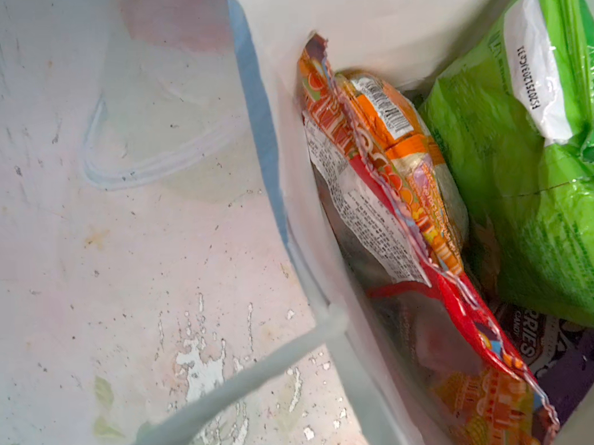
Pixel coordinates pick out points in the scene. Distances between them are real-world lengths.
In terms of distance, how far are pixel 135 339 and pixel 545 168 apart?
36.2 cm

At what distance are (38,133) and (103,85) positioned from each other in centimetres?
6.9

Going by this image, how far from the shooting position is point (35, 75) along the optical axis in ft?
1.263

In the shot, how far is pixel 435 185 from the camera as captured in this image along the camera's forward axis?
0.535 ft

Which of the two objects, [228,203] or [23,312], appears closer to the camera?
[228,203]

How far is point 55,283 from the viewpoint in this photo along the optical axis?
0.391 m

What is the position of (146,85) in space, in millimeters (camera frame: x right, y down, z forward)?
(-125, -110, 370)

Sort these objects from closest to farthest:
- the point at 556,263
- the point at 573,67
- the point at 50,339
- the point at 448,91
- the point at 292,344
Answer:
the point at 573,67 → the point at 556,263 → the point at 448,91 → the point at 292,344 → the point at 50,339

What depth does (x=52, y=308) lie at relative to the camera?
39.2cm

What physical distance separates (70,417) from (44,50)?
0.307 meters

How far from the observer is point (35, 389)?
39.8 cm

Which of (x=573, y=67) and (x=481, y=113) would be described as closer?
(x=573, y=67)

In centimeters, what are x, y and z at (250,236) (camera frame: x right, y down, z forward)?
(-3.9, 1.4, 36.1)

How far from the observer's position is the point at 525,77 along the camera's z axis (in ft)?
0.455

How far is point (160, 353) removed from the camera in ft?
1.241

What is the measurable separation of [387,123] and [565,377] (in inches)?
6.46

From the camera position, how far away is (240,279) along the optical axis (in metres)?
0.364

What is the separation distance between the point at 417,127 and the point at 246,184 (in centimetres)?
21.0

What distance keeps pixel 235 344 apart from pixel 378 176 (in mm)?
271

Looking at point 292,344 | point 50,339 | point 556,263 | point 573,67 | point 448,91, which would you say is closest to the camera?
point 573,67

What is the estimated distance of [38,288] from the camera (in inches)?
15.50

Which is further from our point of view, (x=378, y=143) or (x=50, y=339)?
(x=50, y=339)

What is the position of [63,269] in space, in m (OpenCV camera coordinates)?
(-0.203, 0.041, 0.389)
